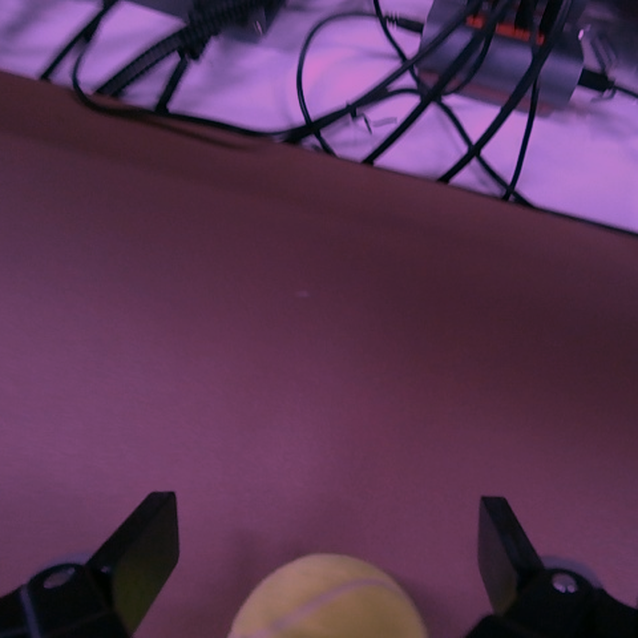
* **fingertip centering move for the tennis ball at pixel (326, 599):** 0.1 cm left / 2.4 cm down
